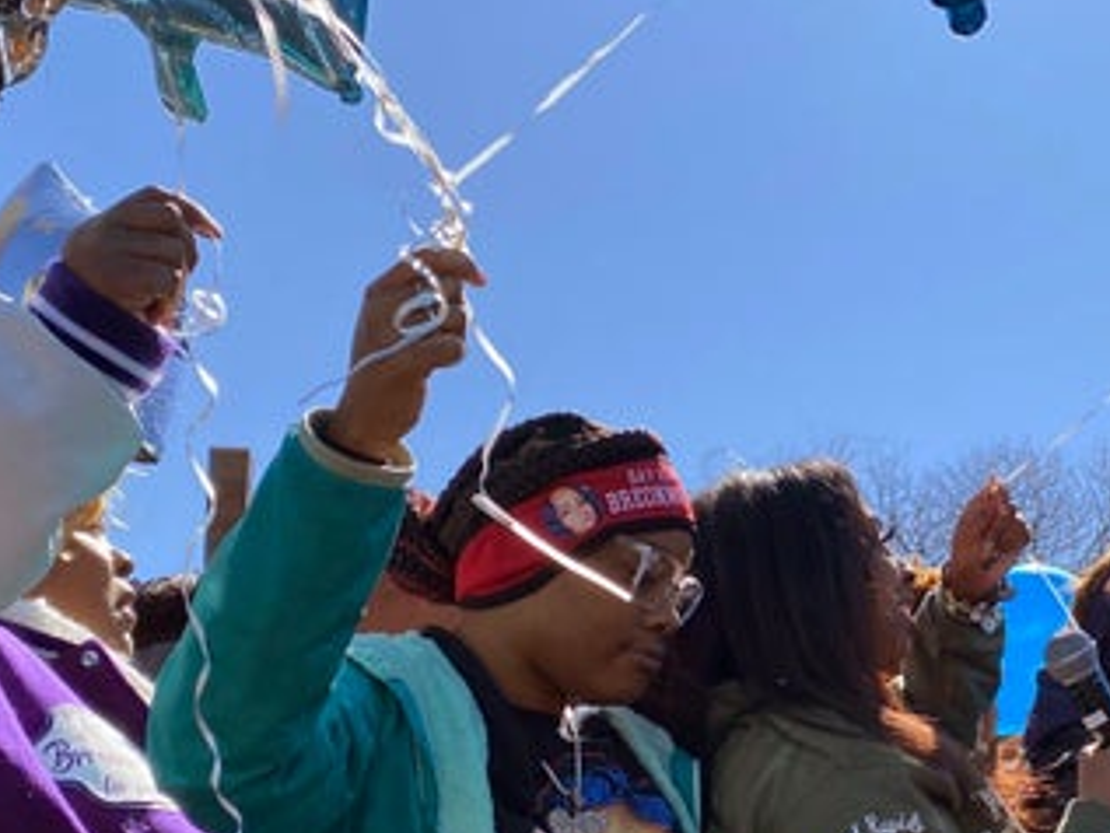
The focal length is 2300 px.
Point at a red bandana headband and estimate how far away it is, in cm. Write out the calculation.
Pixel: (569, 523)
Edge pixels: (456, 579), (674, 474)
Size in the image = √((674 − 456)² + (579 − 474)²) = 242 px
Actual size ≈ 17.1 cm
Depth = focal length × actual size / size in the image = 2300 × 17.1 / 242 = 162.5 cm
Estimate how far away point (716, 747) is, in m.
1.762
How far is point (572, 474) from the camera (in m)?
1.634
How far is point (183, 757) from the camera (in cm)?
135.6
